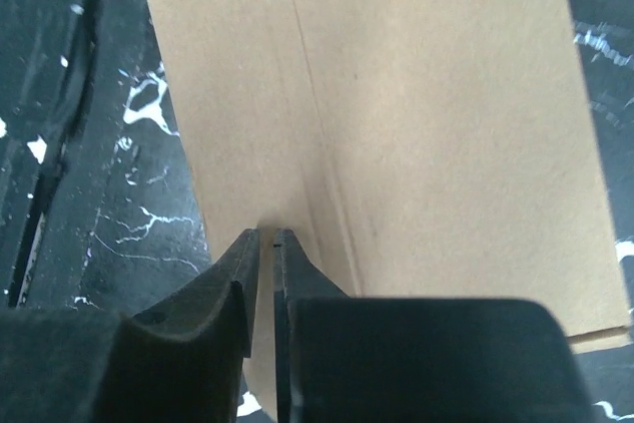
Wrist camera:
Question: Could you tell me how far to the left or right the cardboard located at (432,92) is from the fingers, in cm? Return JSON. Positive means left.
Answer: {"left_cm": -5.8}

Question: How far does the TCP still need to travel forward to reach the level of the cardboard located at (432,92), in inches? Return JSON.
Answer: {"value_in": 1.4}

